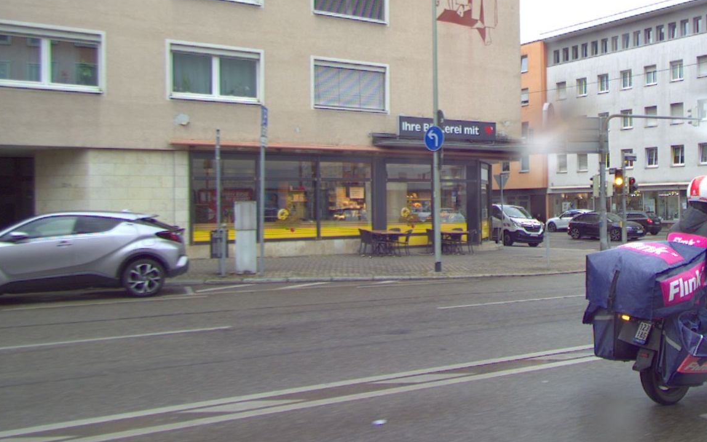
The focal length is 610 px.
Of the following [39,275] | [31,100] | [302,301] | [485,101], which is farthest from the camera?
[485,101]

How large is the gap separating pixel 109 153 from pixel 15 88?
2474mm

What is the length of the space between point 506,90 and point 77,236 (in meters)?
15.2

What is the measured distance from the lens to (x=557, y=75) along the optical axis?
4836 centimetres

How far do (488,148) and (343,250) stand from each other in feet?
21.0

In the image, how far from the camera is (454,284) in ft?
38.5

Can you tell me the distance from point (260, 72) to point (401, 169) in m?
7.17

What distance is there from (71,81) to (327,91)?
686 centimetres

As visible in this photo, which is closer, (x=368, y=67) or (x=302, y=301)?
(x=302, y=301)

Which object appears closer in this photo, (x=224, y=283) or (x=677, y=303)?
(x=677, y=303)

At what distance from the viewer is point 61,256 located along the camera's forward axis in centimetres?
1120

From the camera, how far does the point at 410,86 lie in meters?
20.0

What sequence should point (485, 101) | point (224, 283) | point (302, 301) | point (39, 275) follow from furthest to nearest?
point (485, 101) > point (224, 283) > point (39, 275) > point (302, 301)

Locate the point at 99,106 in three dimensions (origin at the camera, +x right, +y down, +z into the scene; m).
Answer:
(-6.46, -2.87, 16.75)

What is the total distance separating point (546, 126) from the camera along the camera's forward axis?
21.0m

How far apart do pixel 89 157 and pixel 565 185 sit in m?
39.6

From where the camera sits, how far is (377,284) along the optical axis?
39.7 feet

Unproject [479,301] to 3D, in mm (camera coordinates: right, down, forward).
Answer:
(1996, 1221, 9430)

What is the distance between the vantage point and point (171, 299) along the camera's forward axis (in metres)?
10.8

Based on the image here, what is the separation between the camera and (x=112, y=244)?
1149cm

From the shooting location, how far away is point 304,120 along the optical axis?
18.7m

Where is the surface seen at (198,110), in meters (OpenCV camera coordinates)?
(-4.21, -2.98, 17.61)
